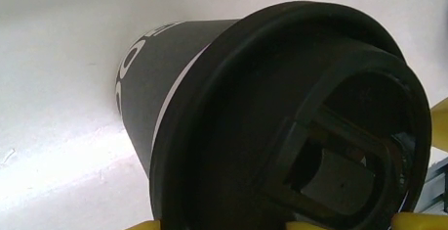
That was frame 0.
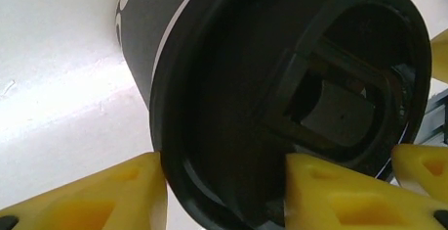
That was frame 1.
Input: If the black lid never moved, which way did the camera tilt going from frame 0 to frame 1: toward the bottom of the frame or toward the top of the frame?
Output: toward the bottom of the frame
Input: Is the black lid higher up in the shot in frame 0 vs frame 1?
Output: no
